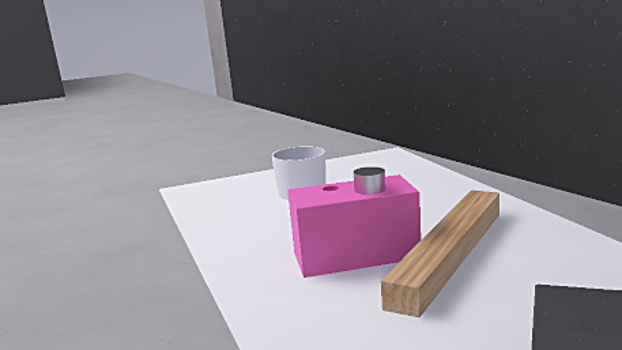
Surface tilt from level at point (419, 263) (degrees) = 0
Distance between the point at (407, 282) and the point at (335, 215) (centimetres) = 8
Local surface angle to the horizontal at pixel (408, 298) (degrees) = 90
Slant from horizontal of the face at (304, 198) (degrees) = 0
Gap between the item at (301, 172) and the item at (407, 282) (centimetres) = 14
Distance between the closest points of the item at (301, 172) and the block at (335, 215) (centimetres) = 11
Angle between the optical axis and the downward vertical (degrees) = 74
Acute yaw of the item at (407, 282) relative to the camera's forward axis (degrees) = 33
